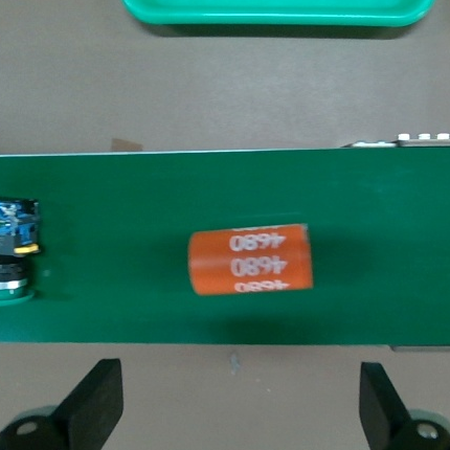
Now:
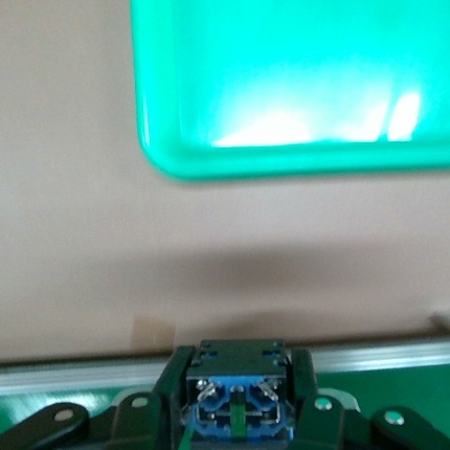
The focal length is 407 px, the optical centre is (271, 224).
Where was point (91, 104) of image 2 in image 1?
out of view
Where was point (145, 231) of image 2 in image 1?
[123, 68]
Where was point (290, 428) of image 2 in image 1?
moved
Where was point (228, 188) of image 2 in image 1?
[187, 38]
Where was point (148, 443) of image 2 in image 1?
on the gripper
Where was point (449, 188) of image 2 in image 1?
[356, 50]
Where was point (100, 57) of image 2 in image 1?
out of view
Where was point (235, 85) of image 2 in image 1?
out of view
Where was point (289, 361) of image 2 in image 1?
on the gripper
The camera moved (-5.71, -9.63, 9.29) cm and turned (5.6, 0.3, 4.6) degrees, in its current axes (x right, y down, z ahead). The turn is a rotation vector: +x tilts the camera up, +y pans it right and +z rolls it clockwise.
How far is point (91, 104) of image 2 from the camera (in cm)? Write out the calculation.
Same point in image 1: out of view, so can't triangulate
Depth ≈ 27.0 cm
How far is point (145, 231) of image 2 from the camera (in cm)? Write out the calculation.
Same point in image 1: (123, 68)
Lens distortion: small
Without the rotation = (123, 68) rotated by (-5.6, -0.3, -4.6) degrees = (115, 124)
Shift in y = 124 - 231 = -107 px
Pixels from centre = 124 - 224 = -100 px
Depth = (focal length × move down - pixels from centre × move ahead) / shift = (407 × (-9.63) - (-100) × 9.29) / (-107) = (-3919.41 - (-929)) / (-107) = -2990.41 / (-107) = 27.9 cm
